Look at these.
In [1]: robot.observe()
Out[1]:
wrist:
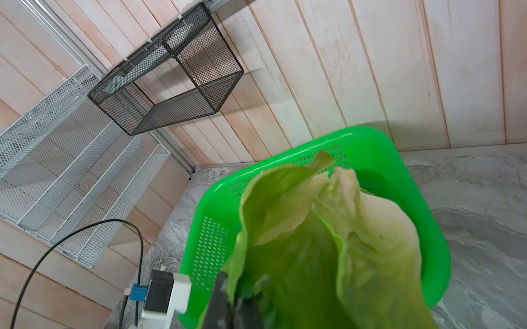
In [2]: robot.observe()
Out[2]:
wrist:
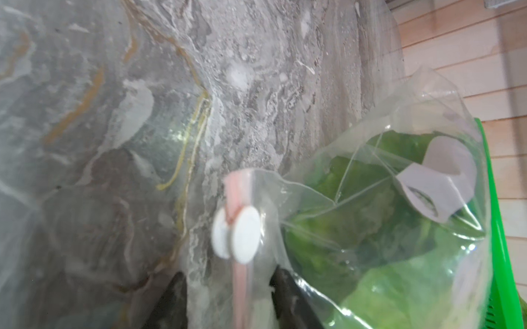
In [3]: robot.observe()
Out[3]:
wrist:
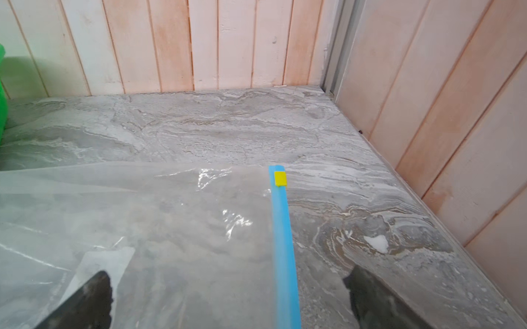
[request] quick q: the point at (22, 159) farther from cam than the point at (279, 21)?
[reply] No
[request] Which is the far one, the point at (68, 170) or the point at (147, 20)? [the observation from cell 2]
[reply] point at (147, 20)
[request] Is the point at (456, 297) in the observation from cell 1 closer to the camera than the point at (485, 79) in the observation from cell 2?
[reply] Yes
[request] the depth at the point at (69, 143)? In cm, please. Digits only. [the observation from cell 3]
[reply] 31.9
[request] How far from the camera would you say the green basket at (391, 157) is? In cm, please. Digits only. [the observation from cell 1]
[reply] 36.8
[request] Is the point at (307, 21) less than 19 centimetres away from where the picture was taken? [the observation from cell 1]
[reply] No
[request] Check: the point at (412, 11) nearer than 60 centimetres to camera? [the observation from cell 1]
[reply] Yes
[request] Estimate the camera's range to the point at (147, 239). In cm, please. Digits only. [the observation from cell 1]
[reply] 74.2
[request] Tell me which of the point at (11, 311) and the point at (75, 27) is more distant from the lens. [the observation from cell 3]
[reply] point at (75, 27)
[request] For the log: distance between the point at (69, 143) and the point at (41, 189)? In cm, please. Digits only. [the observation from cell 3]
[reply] 8.1
